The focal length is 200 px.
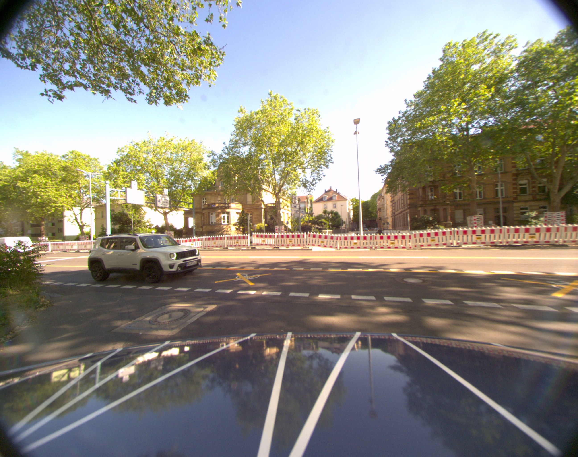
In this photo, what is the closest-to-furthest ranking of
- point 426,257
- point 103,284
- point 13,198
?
point 103,284
point 426,257
point 13,198

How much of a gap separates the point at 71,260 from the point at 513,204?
51495 mm

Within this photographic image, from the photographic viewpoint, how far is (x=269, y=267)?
895 centimetres

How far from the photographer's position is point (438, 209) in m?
31.2

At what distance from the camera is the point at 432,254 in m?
11.1

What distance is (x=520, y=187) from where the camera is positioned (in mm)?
33703

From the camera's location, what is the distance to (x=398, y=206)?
44590mm

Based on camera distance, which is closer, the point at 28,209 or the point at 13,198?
the point at 13,198

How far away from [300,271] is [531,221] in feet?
119

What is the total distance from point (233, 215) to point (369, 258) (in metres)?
32.7

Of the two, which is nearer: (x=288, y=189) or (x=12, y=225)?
(x=288, y=189)

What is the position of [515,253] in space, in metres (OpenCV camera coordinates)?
(11.35, 1.14, 10.25)

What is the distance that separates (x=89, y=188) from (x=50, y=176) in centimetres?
632

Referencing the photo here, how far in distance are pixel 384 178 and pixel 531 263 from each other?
23.5 m

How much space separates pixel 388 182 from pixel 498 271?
22.4 metres

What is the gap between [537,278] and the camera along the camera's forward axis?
5.74 meters

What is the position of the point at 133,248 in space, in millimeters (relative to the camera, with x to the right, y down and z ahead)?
(-5353, 593, 6957)

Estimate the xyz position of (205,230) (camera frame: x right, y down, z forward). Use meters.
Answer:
(-16.27, 0.01, 39.09)

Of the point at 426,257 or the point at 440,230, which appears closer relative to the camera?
the point at 426,257

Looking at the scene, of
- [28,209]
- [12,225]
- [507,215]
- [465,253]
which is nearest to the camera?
[465,253]

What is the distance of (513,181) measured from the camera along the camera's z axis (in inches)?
1163

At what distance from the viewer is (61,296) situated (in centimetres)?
620

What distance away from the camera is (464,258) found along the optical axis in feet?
30.7
